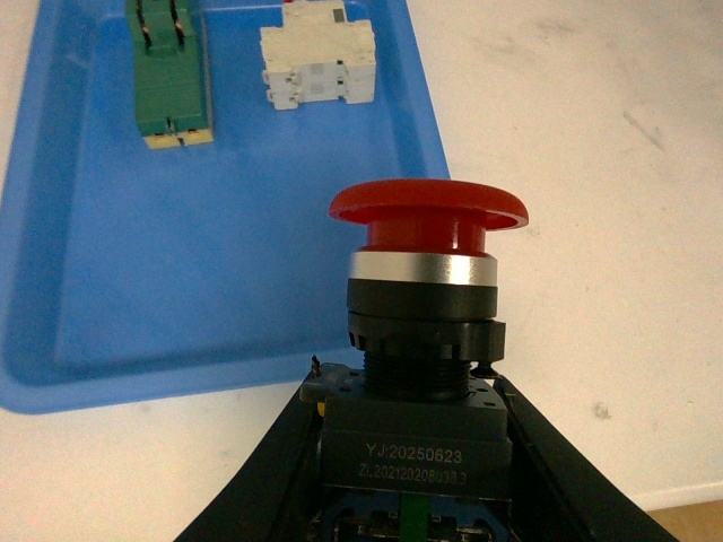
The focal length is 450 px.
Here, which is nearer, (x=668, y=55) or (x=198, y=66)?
(x=198, y=66)

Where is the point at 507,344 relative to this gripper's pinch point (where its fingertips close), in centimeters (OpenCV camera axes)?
(7.9, 1.9, 16.9)

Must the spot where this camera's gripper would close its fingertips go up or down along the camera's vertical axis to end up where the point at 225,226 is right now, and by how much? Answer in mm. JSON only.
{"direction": "up", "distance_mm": 54}

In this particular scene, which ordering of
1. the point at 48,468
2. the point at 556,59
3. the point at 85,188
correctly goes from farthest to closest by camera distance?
1. the point at 556,59
2. the point at 85,188
3. the point at 48,468

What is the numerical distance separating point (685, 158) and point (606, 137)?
0.06 meters

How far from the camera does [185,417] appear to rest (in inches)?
9.72

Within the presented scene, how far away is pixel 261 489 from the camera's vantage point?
0.06m

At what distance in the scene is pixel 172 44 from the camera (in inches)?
11.97

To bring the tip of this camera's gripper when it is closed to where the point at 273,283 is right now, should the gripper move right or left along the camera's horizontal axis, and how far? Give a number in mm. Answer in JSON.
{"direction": "left", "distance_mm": 62}

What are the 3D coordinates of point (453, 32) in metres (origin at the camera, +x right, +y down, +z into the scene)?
(0.076, -0.202, 0.367)

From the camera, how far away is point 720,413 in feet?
0.85

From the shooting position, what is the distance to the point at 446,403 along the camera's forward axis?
75mm

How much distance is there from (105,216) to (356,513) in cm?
28.2

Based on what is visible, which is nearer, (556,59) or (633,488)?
(633,488)

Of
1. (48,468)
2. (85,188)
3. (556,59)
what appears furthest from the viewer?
(556,59)

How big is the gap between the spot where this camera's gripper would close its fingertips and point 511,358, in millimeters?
186

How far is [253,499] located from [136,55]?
1.072 feet

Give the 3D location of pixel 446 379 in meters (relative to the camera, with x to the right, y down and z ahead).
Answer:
(0.015, 0.018, 0.078)

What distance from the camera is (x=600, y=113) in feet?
1.12

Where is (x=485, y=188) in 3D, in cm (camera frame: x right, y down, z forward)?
(2.1, -1.5, 7.8)

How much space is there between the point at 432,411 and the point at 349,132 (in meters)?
0.28

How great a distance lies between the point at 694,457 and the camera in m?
0.25

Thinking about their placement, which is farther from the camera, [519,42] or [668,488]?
[519,42]

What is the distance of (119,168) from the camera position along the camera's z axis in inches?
11.93

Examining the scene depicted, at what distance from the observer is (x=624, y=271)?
11.51 inches

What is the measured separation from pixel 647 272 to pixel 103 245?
0.35 m

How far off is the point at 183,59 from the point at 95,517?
0.28m
